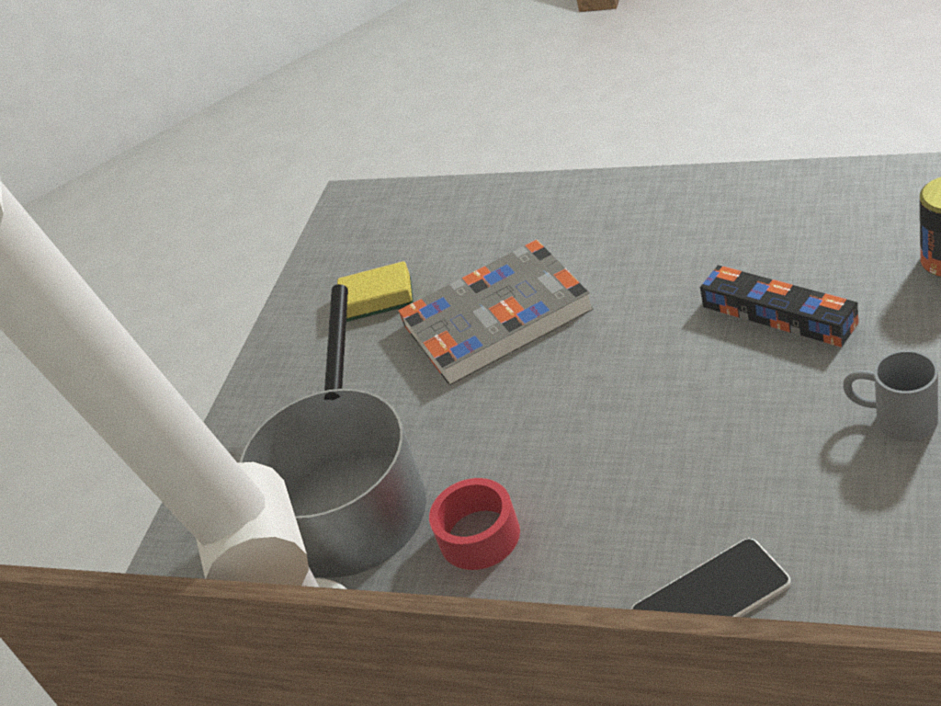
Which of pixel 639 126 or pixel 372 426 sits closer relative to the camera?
pixel 372 426

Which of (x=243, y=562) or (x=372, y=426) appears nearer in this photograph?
(x=243, y=562)

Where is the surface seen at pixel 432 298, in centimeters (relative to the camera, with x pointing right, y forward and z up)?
(-5.3, 181.6, 7.6)

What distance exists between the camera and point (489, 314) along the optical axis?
5.780ft

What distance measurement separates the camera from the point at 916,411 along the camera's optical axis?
144.2 centimetres

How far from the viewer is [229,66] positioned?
13.403 ft

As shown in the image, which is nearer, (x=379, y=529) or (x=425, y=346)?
(x=379, y=529)

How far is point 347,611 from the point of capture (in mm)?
1204

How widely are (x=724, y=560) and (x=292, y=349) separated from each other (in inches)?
28.58

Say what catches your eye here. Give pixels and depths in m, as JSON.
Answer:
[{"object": "mug", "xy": [901, 406], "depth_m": 1.440}, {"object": "sponge", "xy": [378, 290], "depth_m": 1.856}]

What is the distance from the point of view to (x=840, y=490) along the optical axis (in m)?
1.449

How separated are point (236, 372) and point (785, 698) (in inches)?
38.55

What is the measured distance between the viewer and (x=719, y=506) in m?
1.474

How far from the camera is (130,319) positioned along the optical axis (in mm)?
3397

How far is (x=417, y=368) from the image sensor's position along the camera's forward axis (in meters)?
1.765

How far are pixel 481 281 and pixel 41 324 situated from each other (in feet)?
2.722

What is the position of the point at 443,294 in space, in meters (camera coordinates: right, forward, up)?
(-0.038, 1.816, 0.081)

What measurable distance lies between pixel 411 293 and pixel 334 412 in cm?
30.4
